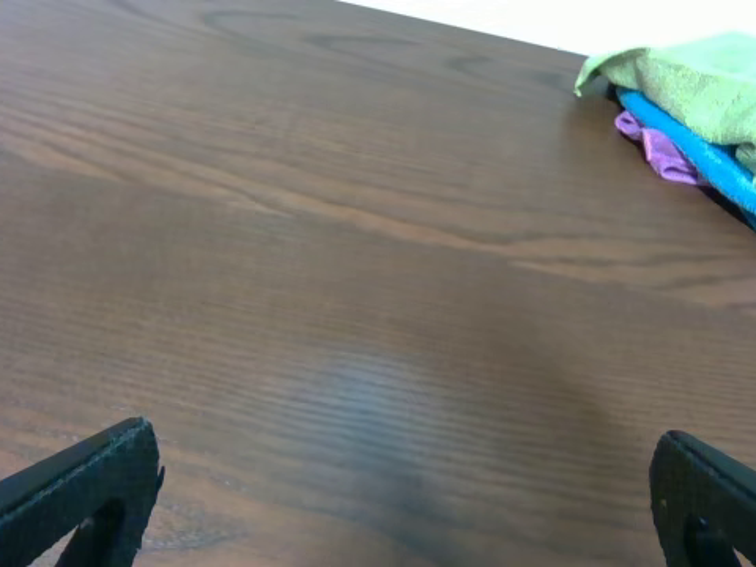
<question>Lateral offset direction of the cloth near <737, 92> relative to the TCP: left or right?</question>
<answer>For the cloth near <737, 92>, it's right.</answer>
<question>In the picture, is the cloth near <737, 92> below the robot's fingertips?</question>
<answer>No.</answer>
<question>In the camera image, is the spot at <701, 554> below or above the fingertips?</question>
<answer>The spot at <701, 554> appears below the fingertips in the camera image.</answer>
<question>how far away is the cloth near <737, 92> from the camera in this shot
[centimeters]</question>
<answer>About 38.8 cm from the camera.</answer>
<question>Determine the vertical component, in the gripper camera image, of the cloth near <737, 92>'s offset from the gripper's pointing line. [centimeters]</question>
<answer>4.2 cm up in the tool frame.</answer>
